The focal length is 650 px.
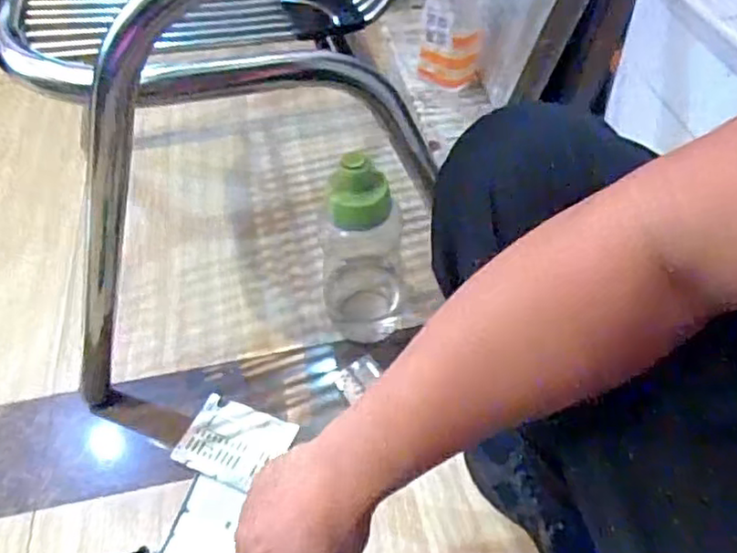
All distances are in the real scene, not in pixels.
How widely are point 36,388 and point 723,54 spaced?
86.6cm

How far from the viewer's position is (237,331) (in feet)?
2.970

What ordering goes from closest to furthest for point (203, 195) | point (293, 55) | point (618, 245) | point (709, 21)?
point (618, 245) < point (709, 21) < point (293, 55) < point (203, 195)

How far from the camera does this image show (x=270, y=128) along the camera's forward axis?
123.5 centimetres

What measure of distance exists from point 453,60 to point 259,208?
40.5 cm

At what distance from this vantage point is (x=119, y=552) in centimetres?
72.8

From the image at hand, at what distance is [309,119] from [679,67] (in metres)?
0.802

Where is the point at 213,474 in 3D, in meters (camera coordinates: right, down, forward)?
(-0.181, 0.231, 0.768)

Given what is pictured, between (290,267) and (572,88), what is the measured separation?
542 millimetres

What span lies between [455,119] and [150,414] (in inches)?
24.93

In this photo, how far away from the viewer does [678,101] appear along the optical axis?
557 millimetres

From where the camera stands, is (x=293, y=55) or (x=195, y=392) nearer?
(x=293, y=55)

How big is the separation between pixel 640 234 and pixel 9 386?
849 millimetres

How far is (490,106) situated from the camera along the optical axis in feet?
3.563

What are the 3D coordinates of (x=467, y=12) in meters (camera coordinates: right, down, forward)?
(0.156, -0.418, 1.011)

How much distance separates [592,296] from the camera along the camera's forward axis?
0.319 meters

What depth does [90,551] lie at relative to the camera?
28.80 inches

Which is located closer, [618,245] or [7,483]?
[618,245]

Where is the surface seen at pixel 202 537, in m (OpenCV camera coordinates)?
(-0.183, 0.286, 0.728)

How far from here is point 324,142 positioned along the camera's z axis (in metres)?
1.163

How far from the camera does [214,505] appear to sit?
74.8 cm

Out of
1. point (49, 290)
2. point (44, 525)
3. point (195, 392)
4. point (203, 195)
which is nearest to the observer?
point (44, 525)
